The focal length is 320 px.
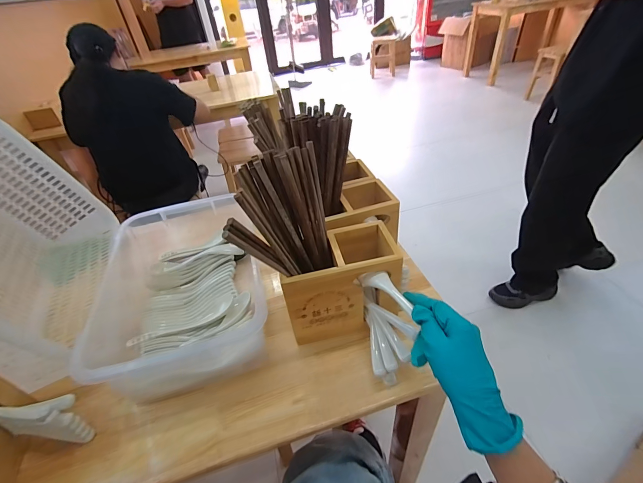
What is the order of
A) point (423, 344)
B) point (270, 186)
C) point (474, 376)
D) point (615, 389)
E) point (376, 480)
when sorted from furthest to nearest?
point (615, 389), point (376, 480), point (270, 186), point (423, 344), point (474, 376)

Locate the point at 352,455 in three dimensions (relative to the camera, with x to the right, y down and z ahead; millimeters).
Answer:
(47, 323, 479)

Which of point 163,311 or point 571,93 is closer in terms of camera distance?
point 163,311

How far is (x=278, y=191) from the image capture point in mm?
420

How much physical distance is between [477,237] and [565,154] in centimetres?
101.8

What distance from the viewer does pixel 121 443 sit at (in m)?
0.424

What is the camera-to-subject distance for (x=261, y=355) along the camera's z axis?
489 millimetres

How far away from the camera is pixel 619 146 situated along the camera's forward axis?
38.00 inches

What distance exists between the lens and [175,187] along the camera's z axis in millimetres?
1395

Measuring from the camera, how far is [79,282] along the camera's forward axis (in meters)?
0.650

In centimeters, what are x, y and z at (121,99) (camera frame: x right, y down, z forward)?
(-76.0, -53.7, 120.3)

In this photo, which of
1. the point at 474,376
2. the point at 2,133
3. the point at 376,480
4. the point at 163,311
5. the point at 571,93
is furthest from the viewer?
the point at 571,93

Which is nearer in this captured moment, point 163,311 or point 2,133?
point 163,311

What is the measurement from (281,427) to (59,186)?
2.313 ft

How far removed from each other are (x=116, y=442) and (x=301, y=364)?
266 mm

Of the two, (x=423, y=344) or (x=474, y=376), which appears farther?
(x=423, y=344)

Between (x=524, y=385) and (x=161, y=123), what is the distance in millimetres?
1865

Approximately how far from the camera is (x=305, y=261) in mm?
457

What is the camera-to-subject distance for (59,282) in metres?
0.654

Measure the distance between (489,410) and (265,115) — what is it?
54.1cm

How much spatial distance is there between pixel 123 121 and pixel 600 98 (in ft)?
5.210

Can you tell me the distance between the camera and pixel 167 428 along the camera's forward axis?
1.407 ft

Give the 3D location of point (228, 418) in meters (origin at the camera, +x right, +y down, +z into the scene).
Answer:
(-0.126, 0.240, 0.430)
